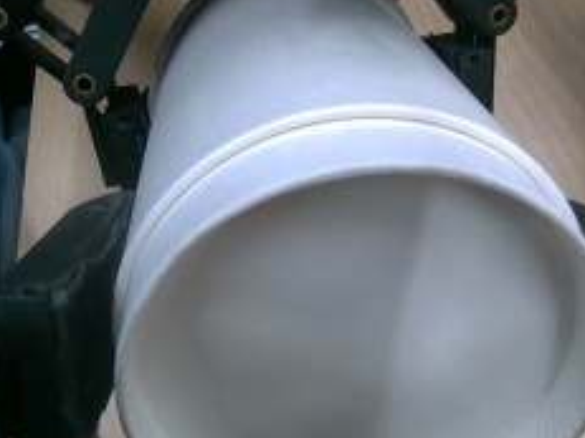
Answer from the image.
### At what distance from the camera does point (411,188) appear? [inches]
Maybe 2.4 inches.

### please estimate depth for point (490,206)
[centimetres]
6.3 centimetres.

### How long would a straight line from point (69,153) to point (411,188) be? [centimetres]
Close to 22.3 centimetres.

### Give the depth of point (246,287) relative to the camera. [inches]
Point (246,287) sits about 2.6 inches away.

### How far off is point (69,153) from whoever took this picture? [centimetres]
Looks like 25.0 centimetres.

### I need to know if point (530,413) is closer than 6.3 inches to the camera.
Yes

